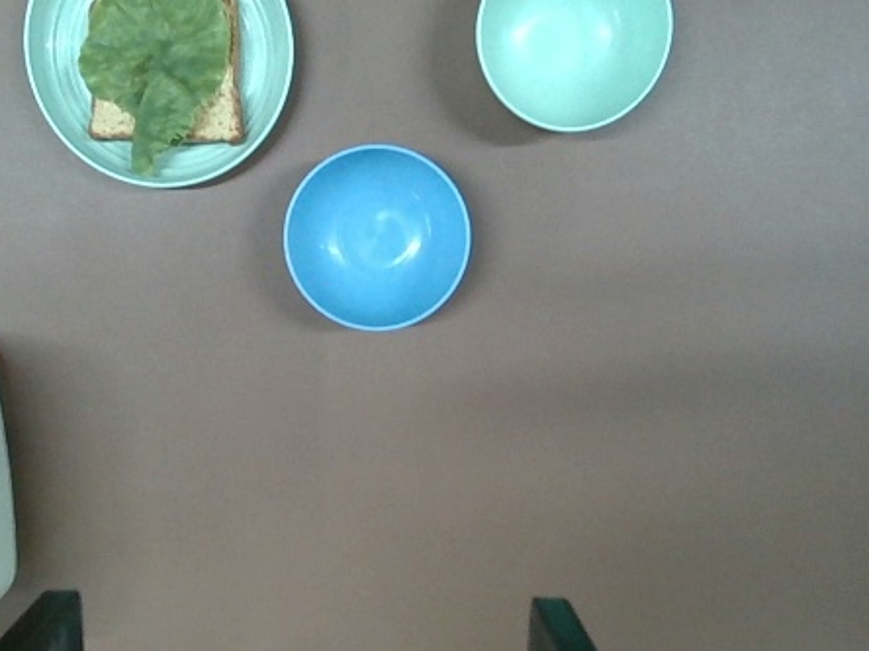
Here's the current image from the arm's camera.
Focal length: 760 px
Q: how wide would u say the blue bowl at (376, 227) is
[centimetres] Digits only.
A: 13.8
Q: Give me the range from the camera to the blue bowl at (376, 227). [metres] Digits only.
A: 0.588
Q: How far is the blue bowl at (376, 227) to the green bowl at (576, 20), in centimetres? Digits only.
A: 21.1
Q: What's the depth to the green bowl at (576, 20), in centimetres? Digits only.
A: 55.8
